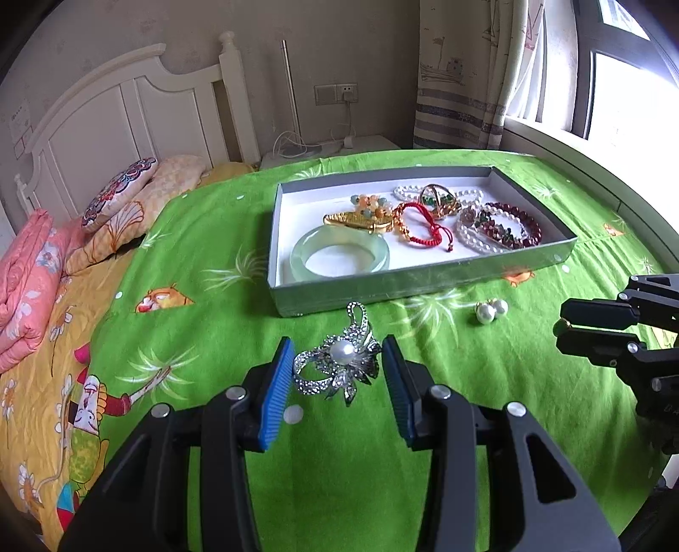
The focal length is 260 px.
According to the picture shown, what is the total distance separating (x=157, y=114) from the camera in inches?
26.95

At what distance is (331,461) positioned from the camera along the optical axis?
0.115m

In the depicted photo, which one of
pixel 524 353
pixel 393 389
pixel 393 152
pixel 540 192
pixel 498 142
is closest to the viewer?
pixel 393 389

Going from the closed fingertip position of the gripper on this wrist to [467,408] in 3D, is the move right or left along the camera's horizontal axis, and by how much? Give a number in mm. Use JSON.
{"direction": "right", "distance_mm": 40}

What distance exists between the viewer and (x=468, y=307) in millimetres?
177

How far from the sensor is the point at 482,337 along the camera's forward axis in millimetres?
158

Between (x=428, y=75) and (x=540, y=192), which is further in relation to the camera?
(x=428, y=75)

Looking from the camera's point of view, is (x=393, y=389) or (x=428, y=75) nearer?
(x=393, y=389)

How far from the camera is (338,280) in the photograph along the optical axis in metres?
0.163

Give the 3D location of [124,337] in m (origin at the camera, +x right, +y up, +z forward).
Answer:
(-0.195, -0.052, 0.176)

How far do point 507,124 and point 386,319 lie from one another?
2.313 feet

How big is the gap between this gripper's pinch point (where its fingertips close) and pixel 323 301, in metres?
0.050

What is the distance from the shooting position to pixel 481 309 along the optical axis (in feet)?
0.535

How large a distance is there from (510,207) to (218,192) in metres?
0.415

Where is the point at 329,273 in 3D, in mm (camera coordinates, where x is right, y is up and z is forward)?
(-8, 5, 209)

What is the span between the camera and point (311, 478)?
108 mm

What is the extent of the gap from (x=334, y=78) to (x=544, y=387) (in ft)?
3.627

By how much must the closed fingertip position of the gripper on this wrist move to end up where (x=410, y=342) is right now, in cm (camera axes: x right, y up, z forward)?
(4.6, -0.6, 3.2)

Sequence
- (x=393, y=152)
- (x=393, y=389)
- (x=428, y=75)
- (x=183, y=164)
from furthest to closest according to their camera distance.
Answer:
(x=183, y=164) → (x=428, y=75) → (x=393, y=152) → (x=393, y=389)

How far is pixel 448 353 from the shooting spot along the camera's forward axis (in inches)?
6.03

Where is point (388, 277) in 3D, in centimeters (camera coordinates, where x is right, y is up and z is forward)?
(3.2, 0.2, 16.8)

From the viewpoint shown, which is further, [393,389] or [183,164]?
[183,164]

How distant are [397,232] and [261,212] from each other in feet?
0.527

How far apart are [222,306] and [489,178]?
1.177ft

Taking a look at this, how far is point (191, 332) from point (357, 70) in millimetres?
1077

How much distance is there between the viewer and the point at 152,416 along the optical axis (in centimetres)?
6.0

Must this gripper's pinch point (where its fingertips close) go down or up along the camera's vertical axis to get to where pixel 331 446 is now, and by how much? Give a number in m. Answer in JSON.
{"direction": "down", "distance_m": 0.055}
